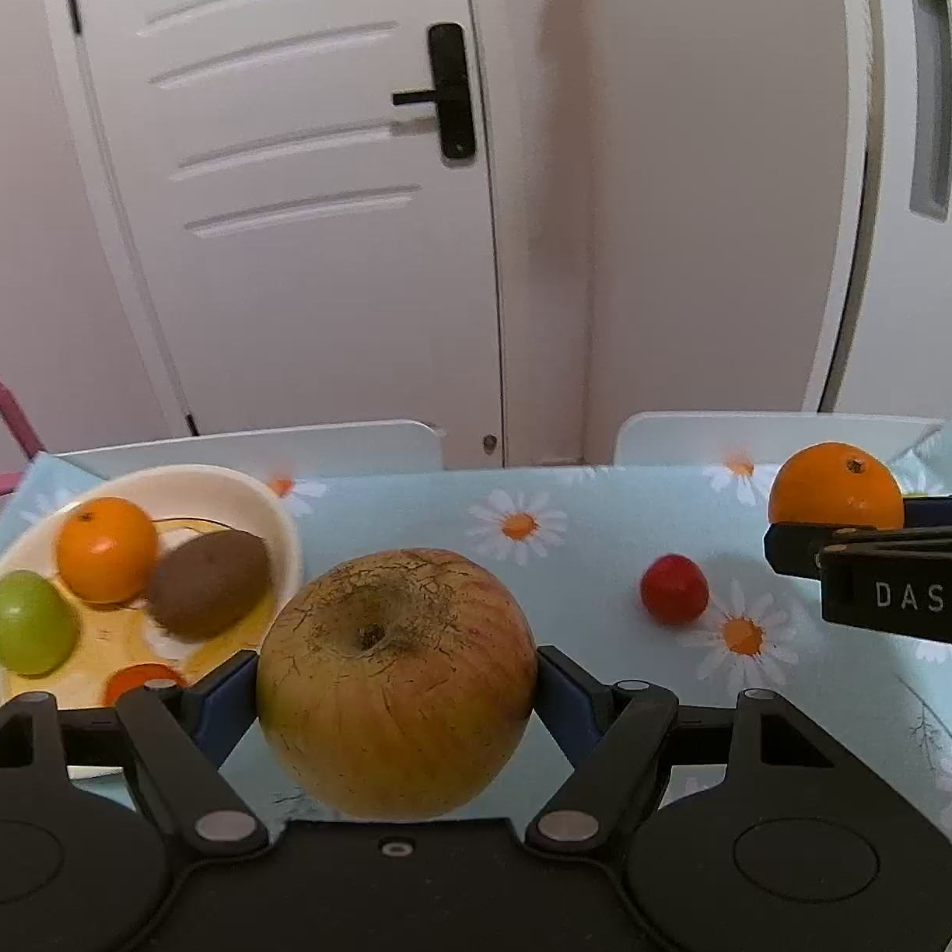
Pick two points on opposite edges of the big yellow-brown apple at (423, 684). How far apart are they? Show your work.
Actual size: about 6.3 cm
Edges: (257, 684), (534, 684)
Size in the image = 534 - 257 = 277 px
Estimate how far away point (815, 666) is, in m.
0.220
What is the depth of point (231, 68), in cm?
82.1
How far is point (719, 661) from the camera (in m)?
0.234
